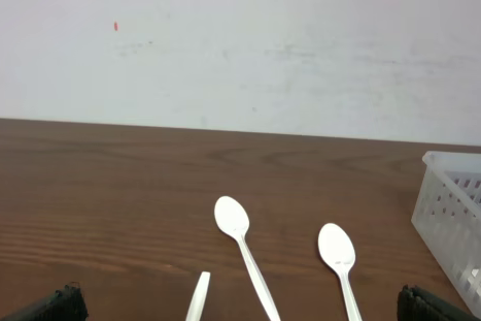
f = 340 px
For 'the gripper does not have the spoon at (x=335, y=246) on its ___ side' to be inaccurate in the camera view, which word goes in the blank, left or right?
right
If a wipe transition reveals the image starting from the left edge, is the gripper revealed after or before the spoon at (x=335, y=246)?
before
